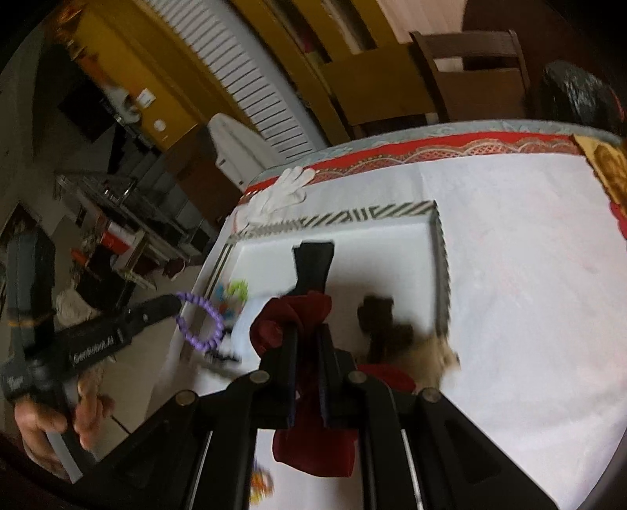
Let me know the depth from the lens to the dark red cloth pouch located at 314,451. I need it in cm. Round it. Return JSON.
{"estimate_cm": 9}
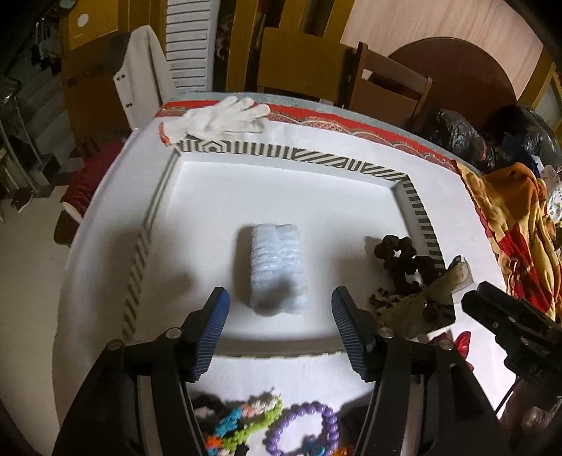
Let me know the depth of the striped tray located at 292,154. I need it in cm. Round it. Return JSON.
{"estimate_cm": 26}
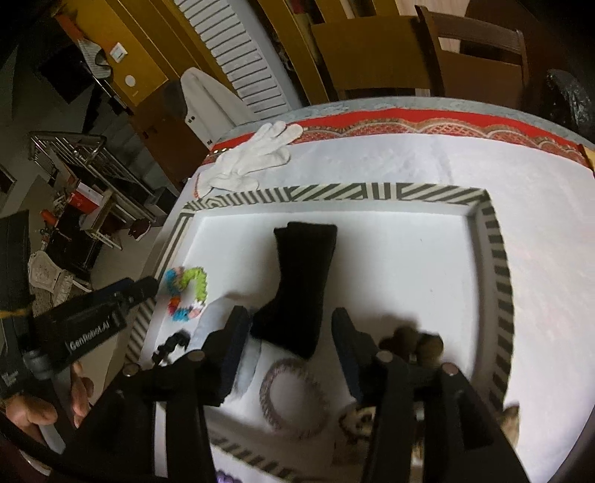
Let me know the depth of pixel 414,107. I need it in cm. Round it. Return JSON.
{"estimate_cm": 26}
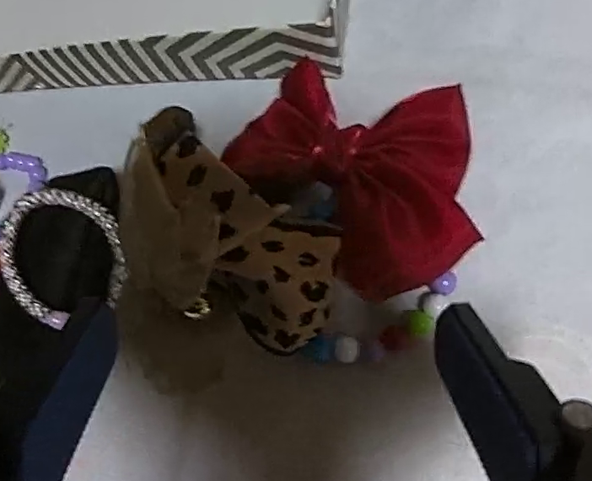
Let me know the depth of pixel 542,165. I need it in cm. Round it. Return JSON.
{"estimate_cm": 19}
